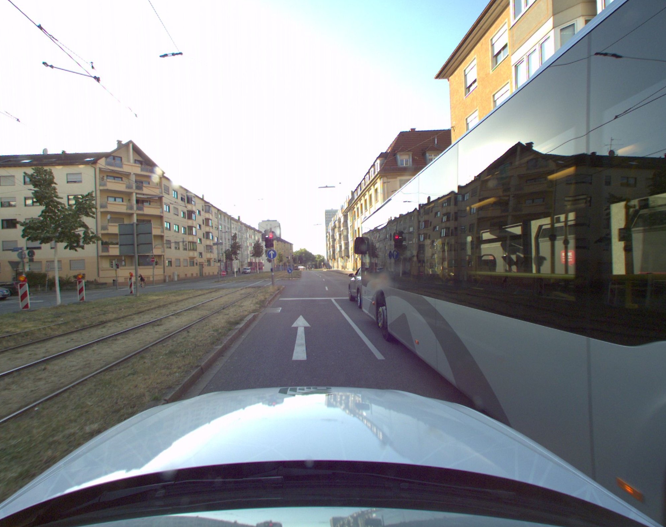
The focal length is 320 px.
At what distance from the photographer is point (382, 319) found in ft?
22.1

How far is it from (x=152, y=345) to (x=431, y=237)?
7.51 m

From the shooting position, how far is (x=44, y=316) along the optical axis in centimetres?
1052

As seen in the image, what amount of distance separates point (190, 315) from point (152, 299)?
24.5ft

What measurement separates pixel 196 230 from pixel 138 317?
53.6 metres

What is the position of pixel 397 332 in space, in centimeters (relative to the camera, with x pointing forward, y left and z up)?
(553, -103, -115)

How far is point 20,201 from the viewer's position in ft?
122

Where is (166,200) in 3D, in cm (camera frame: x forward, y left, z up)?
(4692, 2568, 945)

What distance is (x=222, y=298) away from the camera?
15917mm

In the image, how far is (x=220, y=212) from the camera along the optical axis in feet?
247

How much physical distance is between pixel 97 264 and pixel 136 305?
33067mm

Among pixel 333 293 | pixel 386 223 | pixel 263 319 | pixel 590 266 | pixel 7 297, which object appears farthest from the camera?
pixel 7 297

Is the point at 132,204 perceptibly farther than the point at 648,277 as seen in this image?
Yes

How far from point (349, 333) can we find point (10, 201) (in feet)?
171

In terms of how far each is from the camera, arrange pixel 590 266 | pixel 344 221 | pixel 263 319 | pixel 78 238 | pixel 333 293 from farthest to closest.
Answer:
pixel 344 221, pixel 333 293, pixel 78 238, pixel 263 319, pixel 590 266

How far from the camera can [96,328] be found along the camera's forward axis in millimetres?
8352

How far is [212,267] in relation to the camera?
68.2 m

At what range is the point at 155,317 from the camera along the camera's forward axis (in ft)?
33.9

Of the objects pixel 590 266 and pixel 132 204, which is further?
pixel 132 204

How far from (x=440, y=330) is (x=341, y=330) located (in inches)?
163

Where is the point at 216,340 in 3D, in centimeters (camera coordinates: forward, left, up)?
(595, 226, -146)

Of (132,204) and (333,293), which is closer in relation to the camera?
(333,293)

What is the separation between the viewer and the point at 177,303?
14.3m
